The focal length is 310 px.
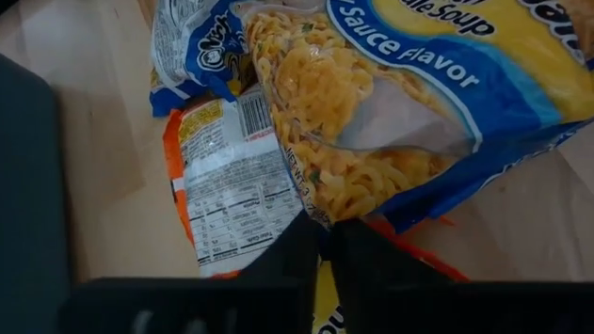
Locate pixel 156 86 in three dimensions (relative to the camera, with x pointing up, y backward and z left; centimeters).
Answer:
(5.3, -20.0, 9.2)

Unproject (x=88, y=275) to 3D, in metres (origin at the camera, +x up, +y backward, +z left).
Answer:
(-0.078, -0.217, 0.150)

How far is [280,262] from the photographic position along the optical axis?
2.57 inches

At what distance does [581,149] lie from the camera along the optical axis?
140 millimetres

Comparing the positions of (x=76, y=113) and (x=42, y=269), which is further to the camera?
(x=76, y=113)

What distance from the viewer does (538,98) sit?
0.273 ft

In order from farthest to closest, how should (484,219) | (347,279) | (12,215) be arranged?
(12,215) → (484,219) → (347,279)

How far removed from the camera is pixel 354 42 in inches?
4.18

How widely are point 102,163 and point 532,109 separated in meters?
0.26

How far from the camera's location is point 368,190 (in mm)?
92

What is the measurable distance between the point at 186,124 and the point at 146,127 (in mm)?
68

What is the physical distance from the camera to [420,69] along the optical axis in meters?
0.09

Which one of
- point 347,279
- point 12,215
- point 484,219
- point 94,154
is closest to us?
point 347,279

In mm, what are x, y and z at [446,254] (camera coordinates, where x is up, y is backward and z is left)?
(-43, -149, -74)

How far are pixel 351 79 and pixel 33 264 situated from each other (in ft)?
0.74

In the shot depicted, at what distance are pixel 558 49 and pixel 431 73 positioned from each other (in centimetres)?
3.5

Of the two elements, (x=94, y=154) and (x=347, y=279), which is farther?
(x=94, y=154)

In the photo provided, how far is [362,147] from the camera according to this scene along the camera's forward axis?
0.09m

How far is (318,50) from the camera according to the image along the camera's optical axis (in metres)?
0.11

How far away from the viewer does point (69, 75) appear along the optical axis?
0.882 ft

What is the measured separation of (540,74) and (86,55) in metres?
0.32
